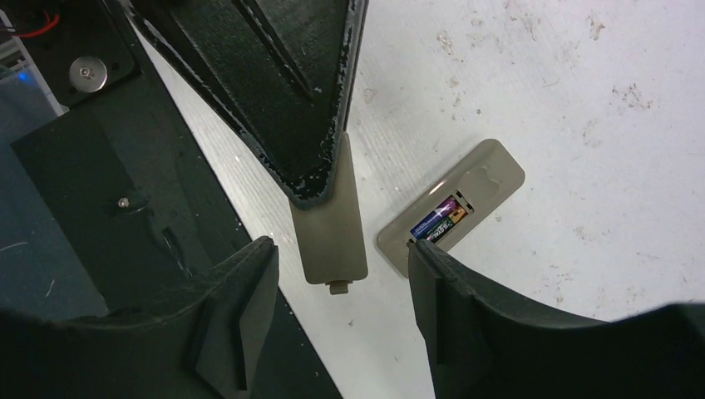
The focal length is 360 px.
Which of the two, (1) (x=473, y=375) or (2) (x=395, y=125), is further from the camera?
(2) (x=395, y=125)

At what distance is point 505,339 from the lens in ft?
0.199

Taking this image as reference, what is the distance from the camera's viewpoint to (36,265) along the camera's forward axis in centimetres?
29.7

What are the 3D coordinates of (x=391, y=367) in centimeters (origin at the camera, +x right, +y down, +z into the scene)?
(3.6, 14.6, 31.2)

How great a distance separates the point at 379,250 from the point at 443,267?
20.4 cm

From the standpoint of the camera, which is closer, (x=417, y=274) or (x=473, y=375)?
(x=473, y=375)

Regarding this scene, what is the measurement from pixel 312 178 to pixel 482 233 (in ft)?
0.782

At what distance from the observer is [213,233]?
0.304m

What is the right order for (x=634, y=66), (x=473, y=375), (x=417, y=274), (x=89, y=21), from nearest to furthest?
(x=473, y=375) → (x=417, y=274) → (x=89, y=21) → (x=634, y=66)

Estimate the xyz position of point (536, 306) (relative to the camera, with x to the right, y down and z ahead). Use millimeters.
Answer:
(41, 24, 79)

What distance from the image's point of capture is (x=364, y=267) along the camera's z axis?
0.437ft

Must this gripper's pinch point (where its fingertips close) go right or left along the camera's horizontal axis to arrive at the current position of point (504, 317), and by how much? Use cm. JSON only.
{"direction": "right", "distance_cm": 3.1}

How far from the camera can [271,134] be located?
0.107 meters

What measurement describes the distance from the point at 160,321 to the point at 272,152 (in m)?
0.060

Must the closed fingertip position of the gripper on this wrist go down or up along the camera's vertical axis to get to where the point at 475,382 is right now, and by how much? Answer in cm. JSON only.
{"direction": "down", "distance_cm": 2.0}

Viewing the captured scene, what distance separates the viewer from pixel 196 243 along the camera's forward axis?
30.3cm

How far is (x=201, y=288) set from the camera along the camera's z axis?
0.090 meters

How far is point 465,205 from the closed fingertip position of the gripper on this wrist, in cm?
17.0

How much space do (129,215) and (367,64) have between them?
0.237m

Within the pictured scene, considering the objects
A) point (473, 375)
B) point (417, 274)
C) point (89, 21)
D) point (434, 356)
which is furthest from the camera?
point (89, 21)

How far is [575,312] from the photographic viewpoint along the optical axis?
0.317 m

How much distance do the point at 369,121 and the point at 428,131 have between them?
0.051 metres

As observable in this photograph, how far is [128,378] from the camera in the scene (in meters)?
0.054

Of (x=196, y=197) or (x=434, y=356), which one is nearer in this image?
(x=434, y=356)

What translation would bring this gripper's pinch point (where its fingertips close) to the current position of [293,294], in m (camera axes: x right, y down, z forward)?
(-0.045, 0.063, 0.158)

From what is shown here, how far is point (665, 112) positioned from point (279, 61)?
37.1 centimetres

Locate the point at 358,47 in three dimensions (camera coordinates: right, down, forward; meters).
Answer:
(0.002, -0.043, 0.102)
